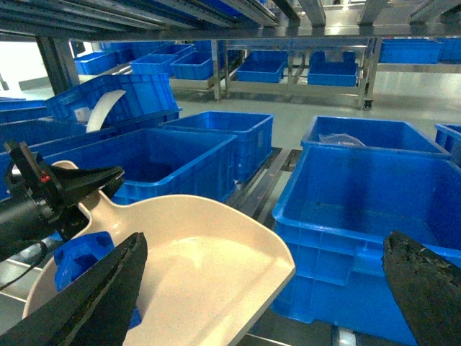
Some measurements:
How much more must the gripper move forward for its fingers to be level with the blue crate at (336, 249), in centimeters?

19.6 cm

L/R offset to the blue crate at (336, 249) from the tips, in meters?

right by 0.116 m

